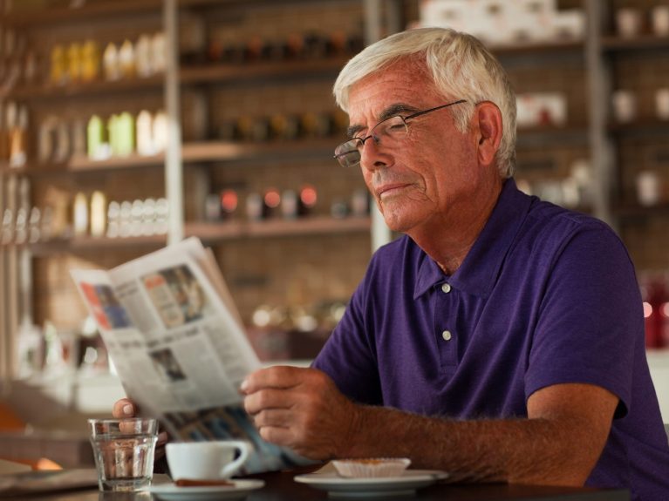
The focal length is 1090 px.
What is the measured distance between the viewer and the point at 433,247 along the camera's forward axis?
188 centimetres

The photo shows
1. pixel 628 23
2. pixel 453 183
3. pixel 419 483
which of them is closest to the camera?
pixel 419 483

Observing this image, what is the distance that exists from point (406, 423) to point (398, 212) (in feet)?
1.88

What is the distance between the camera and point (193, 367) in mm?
1374

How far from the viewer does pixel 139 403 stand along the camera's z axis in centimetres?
151

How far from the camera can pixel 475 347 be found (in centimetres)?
168

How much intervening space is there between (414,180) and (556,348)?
485mm

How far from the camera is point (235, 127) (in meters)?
5.69

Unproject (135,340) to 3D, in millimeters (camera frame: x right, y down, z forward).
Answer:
(-261, 118, 1430)

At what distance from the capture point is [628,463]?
5.22 feet

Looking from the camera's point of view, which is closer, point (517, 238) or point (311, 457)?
point (311, 457)

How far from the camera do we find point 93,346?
583 cm

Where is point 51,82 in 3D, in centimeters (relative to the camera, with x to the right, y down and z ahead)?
(-159, -95, 613)

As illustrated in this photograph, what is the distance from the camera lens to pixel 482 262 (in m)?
1.75

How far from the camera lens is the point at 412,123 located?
185cm

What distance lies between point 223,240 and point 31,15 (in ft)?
5.75

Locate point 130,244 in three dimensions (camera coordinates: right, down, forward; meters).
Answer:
(-1.11, -0.03, 5.93)

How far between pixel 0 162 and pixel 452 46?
482 cm

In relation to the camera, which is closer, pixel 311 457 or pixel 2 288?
pixel 311 457

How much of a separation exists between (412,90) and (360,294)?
0.40m

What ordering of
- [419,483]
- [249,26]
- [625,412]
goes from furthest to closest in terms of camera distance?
[249,26] > [625,412] > [419,483]

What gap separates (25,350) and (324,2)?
2492mm

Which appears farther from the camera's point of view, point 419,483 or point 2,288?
point 2,288
